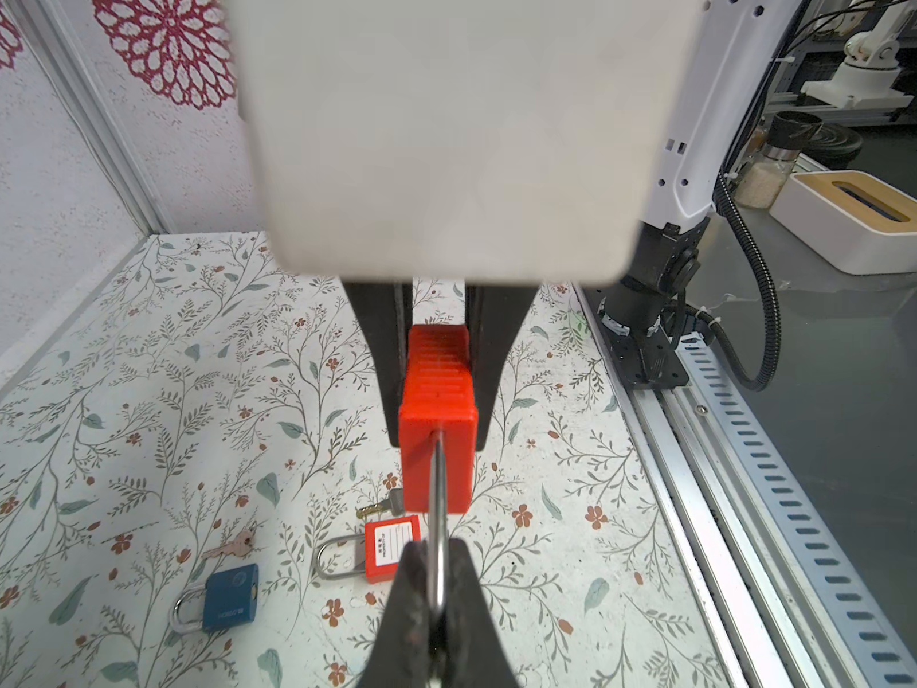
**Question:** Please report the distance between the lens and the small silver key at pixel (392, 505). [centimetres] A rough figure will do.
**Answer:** The camera is 35 cm from the small silver key at pixel (392, 505).

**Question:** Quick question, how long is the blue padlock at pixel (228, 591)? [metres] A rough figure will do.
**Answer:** I make the blue padlock at pixel (228, 591) about 0.07 m.

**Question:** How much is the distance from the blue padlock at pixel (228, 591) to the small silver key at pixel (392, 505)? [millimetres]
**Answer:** It's about 137 mm.

